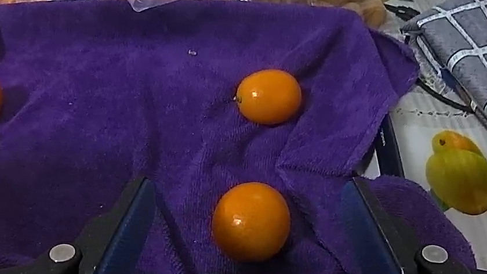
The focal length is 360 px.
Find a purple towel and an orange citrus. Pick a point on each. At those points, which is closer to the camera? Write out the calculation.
Purple towel: at (113, 92), depth ≈ 22.6 cm
Orange citrus: at (252, 213), depth ≈ 13.3 cm
Compare the depths: 13.3 < 22.6
Closer to the camera: orange citrus
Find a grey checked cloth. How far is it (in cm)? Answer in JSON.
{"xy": [465, 40], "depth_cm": 22.3}
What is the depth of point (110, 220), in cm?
8.4
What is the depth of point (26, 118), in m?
0.206
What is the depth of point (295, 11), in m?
0.247
